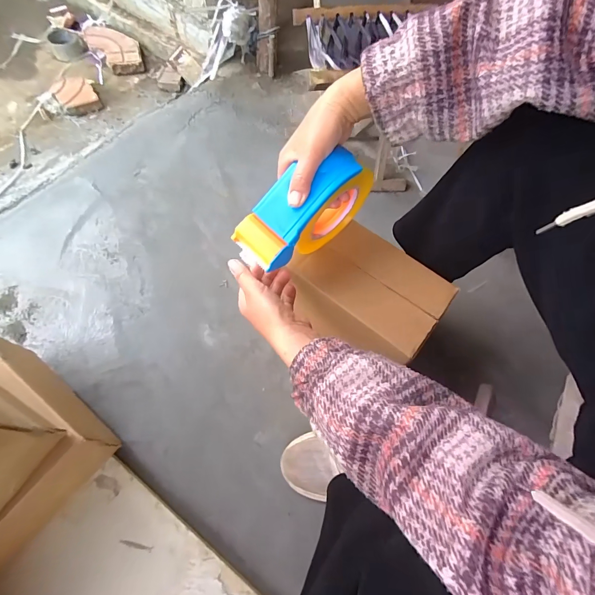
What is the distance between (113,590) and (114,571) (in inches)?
0.82

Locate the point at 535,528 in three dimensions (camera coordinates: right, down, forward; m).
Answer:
(0.126, 0.122, 0.175)

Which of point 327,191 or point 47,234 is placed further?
point 47,234

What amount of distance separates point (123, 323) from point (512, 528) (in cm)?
63.2

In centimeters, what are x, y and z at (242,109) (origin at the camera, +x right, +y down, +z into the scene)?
(-14.8, -50.7, 89.4)

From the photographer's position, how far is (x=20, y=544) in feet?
1.434

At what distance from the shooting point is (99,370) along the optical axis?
23.03 inches

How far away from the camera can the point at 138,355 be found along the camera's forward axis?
60.0 cm

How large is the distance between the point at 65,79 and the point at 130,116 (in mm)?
232

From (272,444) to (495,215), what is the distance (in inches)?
18.61

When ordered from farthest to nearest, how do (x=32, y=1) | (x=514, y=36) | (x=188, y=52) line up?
(x=32, y=1)
(x=188, y=52)
(x=514, y=36)

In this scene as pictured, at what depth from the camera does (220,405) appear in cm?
58.9

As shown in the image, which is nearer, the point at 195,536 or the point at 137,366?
the point at 195,536

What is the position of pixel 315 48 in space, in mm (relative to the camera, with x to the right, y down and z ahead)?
(33, -460, 612)

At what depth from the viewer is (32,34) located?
1.015 meters

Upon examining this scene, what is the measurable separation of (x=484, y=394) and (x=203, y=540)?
530mm

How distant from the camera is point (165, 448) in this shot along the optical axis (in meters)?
0.549

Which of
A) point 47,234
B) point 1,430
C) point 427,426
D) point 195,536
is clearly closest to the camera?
point 427,426

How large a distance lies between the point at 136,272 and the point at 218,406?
319mm

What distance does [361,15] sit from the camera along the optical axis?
2.041ft

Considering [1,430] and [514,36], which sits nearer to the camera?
[514,36]

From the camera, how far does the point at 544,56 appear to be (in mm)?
245

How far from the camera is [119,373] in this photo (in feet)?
1.915
